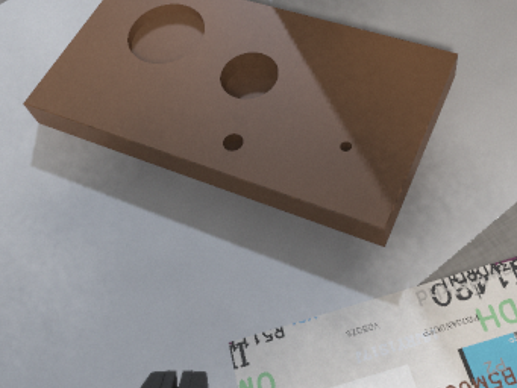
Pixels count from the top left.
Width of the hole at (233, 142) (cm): 1
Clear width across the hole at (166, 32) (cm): 4
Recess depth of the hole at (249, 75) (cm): 1
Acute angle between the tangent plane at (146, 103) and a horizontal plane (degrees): 0
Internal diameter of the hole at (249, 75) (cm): 3
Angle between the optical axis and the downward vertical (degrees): 30
